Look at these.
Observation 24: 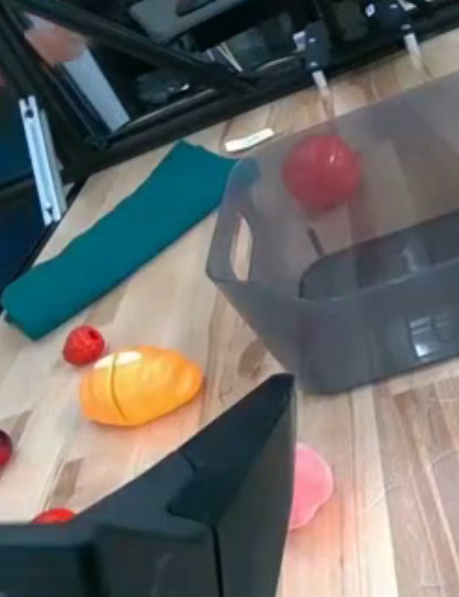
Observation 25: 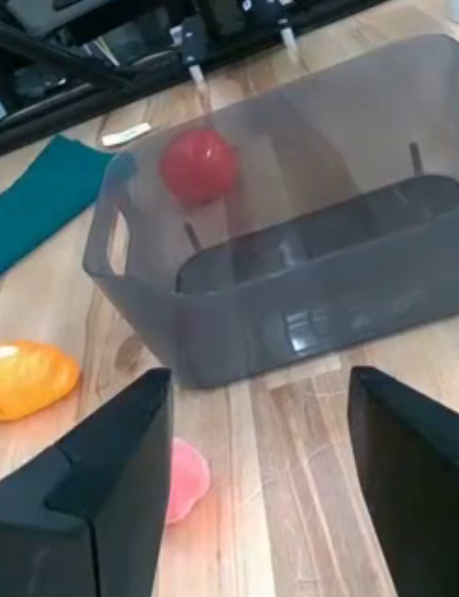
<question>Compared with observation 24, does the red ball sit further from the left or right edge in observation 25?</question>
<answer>right</answer>
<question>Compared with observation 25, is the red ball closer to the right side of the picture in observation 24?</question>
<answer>yes</answer>
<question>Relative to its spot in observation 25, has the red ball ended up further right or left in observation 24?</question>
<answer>right</answer>
